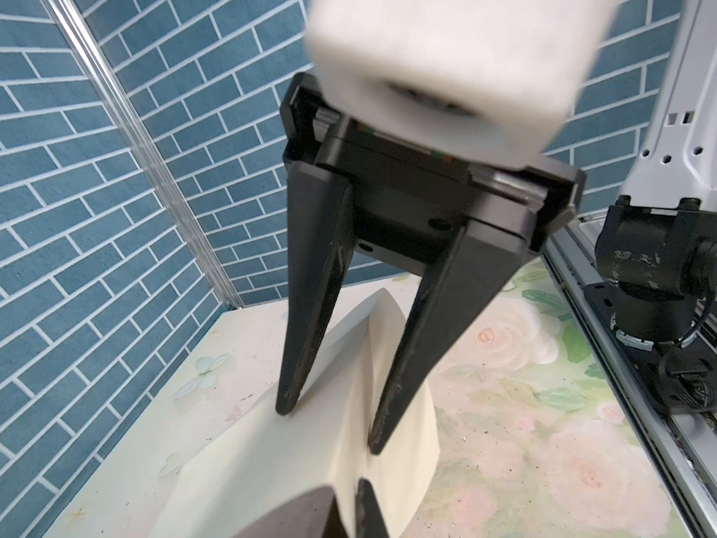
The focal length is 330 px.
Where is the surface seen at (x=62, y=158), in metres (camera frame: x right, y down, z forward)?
(-0.504, -0.173, 0.572)

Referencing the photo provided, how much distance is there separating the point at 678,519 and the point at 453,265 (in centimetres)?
32.0

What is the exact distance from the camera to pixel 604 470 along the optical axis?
11.14 inches

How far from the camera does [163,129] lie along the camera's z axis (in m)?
0.701

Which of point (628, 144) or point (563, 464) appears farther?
point (628, 144)

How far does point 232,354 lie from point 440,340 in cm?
61.9

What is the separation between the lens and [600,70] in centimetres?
54.3

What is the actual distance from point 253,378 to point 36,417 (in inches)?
12.01

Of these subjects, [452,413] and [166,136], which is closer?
[452,413]

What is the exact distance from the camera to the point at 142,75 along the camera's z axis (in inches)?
25.95

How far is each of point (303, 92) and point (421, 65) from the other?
0.266ft

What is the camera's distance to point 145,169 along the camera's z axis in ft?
2.356

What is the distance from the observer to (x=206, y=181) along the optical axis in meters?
0.738

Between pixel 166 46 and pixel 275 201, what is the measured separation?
307mm

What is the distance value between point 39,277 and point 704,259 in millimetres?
811

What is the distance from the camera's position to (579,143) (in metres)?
0.589

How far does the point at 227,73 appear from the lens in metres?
0.630

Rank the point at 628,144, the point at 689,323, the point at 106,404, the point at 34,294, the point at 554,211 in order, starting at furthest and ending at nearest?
the point at 628,144, the point at 106,404, the point at 34,294, the point at 689,323, the point at 554,211

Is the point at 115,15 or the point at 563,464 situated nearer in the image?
the point at 563,464

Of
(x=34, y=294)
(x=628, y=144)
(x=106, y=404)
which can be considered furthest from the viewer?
(x=628, y=144)

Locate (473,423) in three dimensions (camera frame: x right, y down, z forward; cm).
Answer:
(12.8, 16.3, 35.8)

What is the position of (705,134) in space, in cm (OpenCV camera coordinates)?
(28.1, -10.0, 28.7)

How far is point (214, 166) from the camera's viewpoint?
0.718 m
